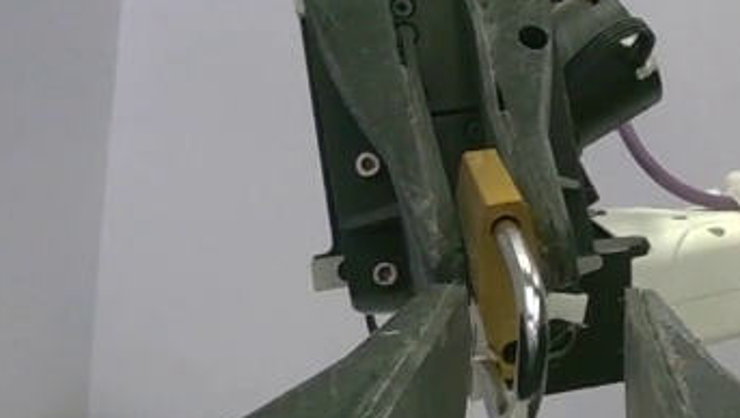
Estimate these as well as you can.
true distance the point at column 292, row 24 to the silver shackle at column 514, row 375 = 76.3 cm
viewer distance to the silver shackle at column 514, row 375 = 17.8 cm
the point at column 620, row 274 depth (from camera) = 35.2 cm
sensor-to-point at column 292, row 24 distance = 90.7 cm
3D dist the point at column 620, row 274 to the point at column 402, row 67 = 15.7 cm
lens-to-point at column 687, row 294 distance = 36.7 cm
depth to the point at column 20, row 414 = 96.5 cm
